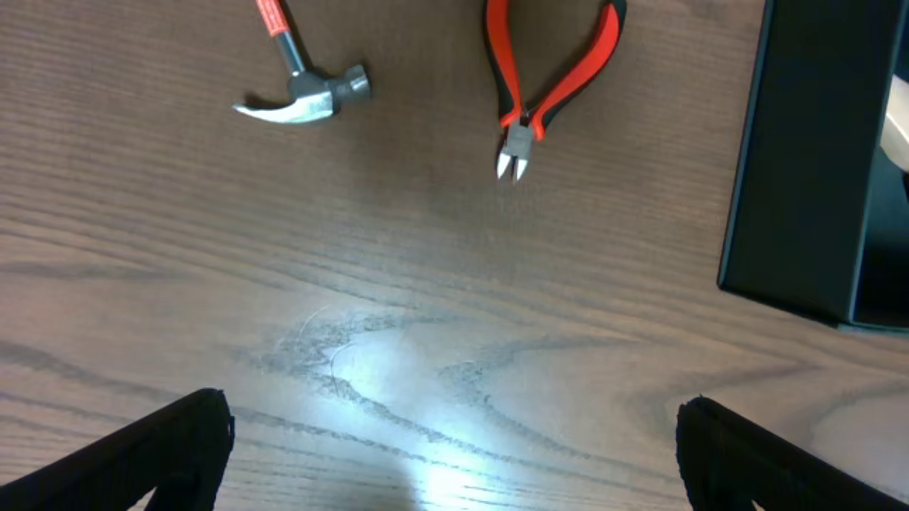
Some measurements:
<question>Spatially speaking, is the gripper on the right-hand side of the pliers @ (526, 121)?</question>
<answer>no</answer>
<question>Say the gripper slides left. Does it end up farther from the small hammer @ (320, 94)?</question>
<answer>no</answer>
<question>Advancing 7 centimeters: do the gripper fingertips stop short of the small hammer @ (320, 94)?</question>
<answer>yes</answer>
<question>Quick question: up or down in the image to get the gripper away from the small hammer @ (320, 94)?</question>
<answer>down</answer>
